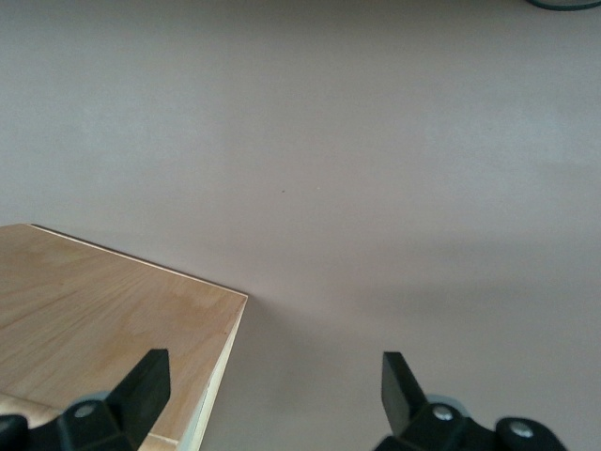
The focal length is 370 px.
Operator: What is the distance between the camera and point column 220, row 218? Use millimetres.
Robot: 567 mm.
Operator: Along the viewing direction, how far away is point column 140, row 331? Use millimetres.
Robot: 403 mm.
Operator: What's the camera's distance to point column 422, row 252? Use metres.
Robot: 0.57 m.
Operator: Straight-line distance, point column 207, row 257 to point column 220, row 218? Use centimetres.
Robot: 7 cm.
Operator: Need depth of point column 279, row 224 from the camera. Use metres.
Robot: 0.57 m.
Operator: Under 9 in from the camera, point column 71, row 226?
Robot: No.
